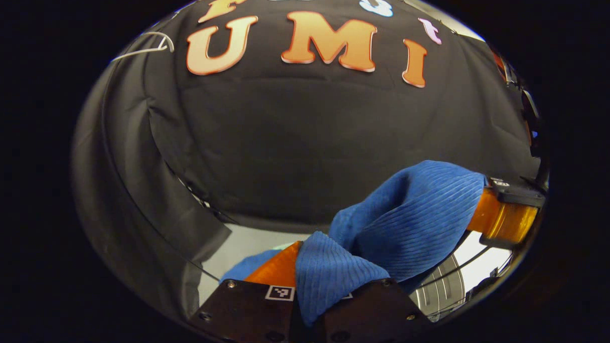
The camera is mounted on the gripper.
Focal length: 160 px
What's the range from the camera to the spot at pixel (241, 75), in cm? 48.3
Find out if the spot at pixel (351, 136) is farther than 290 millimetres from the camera yes
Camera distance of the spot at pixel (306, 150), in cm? 70.3
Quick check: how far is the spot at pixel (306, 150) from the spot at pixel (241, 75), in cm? 45.9
